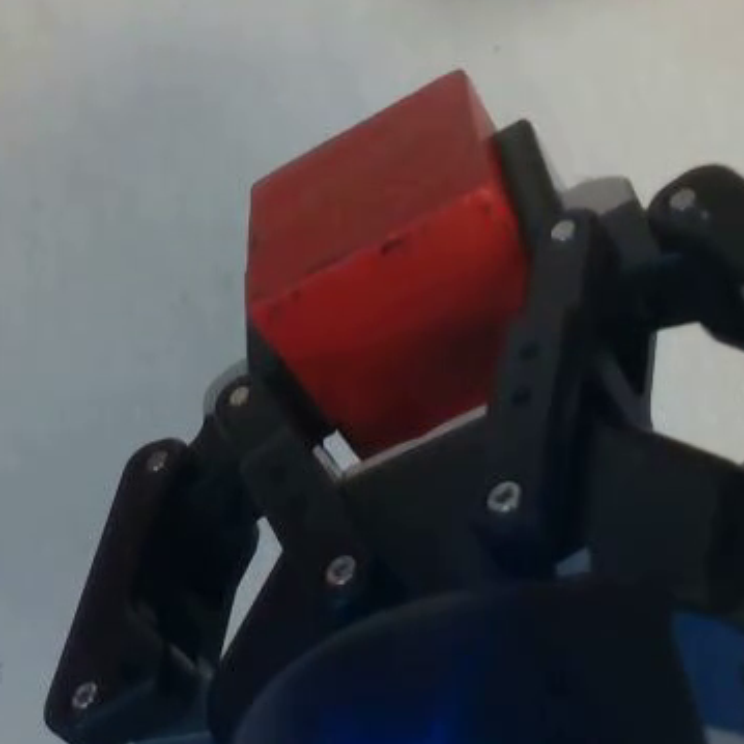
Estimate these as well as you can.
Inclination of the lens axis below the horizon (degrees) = 52
